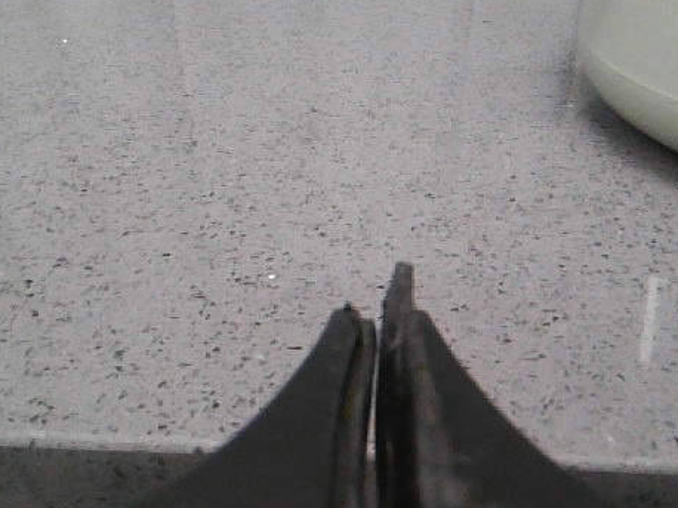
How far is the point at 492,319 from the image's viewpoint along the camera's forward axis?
0.225 m

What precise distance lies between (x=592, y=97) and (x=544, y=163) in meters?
0.092

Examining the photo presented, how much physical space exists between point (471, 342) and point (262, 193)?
0.115 m

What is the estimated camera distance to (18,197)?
11.40 inches

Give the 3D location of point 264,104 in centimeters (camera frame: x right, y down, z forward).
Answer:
(-3.8, -7.6, 36.9)

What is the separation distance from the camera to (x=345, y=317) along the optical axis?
12.2cm

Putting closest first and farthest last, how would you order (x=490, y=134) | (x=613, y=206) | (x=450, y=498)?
(x=450, y=498), (x=613, y=206), (x=490, y=134)

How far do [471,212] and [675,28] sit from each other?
0.106m

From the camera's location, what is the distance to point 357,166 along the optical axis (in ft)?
1.023

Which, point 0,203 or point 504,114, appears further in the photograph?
point 504,114

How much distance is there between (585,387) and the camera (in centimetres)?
20.1

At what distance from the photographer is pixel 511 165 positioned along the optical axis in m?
0.311

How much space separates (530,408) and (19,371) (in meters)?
0.139

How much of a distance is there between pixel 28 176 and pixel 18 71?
13.0 centimetres

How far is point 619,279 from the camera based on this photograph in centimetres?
24.2

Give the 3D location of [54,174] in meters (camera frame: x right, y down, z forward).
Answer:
(-0.116, -0.033, 0.306)

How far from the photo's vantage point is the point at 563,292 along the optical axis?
23.6 centimetres

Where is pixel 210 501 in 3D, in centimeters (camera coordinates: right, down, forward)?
(-1.1, 2.1, 6.6)

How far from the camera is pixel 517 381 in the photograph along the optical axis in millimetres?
203

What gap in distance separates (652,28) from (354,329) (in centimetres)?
22.6

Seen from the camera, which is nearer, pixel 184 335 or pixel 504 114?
pixel 184 335

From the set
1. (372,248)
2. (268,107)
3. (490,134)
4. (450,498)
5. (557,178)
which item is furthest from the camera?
(268,107)

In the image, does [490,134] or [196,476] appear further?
[490,134]
